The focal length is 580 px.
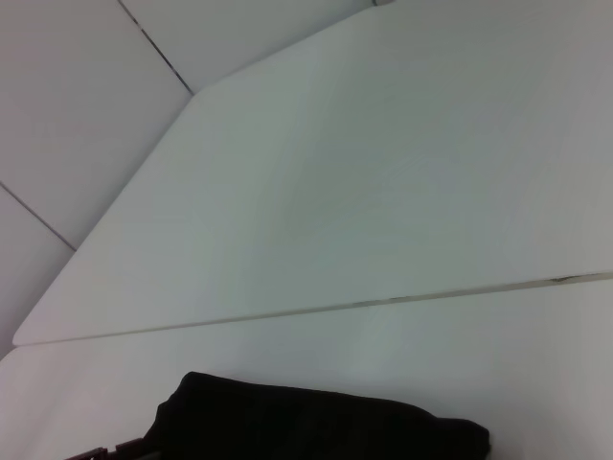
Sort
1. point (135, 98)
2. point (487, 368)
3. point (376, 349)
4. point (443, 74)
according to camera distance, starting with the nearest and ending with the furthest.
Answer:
point (487, 368) < point (376, 349) < point (443, 74) < point (135, 98)

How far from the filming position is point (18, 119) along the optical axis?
84.8cm

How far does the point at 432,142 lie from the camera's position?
536 millimetres

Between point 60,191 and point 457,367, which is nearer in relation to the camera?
point 457,367

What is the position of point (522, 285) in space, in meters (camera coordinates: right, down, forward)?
(0.131, 0.033, 0.365)

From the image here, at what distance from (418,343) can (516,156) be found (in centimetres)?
17.7

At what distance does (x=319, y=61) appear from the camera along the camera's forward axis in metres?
0.855

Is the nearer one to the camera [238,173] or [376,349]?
[376,349]

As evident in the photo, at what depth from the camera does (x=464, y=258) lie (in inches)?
16.08

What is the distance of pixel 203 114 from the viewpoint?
0.994 meters

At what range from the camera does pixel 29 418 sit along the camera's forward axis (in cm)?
59.6

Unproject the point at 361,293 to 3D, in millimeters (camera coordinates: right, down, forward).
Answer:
(38, 47, 443)

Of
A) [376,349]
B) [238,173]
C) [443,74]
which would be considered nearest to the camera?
[376,349]

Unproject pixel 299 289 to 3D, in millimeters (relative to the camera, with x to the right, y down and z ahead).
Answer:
(-11, 49, 490)

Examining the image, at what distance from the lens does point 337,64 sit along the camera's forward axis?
2.636 ft

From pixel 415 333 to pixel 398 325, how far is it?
0.053 feet

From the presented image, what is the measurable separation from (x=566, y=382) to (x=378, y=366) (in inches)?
4.65

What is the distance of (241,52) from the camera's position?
3.326ft

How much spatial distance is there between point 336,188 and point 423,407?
27.6 cm

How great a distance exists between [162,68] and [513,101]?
731 millimetres

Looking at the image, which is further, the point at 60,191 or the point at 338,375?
the point at 60,191

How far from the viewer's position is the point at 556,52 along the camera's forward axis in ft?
1.729

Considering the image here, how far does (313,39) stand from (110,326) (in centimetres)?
55.6
